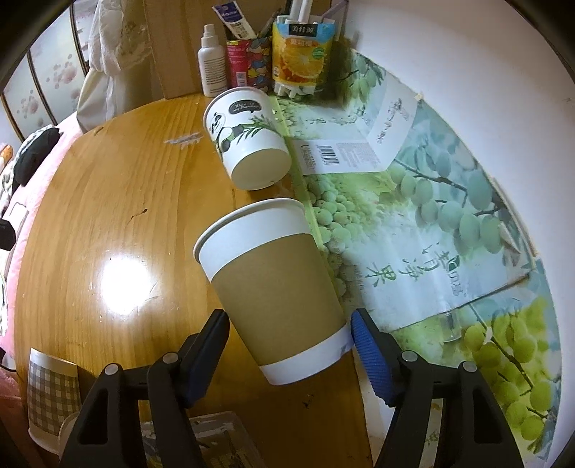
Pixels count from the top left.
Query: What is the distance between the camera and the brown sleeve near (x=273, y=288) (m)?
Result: 0.09 m
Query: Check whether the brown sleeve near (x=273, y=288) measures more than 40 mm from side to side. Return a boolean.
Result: true
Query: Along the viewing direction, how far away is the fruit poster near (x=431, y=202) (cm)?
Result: 16 cm
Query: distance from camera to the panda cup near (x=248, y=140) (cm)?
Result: 15 cm
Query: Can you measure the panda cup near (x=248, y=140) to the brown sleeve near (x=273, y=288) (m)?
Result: 0.12 m
